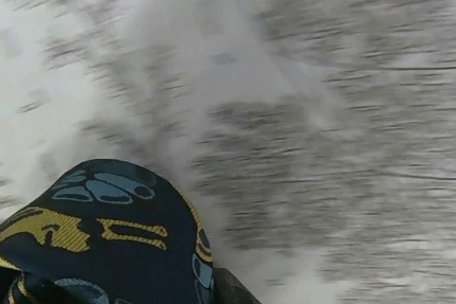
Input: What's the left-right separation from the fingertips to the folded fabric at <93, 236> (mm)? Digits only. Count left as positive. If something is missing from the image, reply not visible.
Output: +19
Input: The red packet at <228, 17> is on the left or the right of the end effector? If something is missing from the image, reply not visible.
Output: not visible
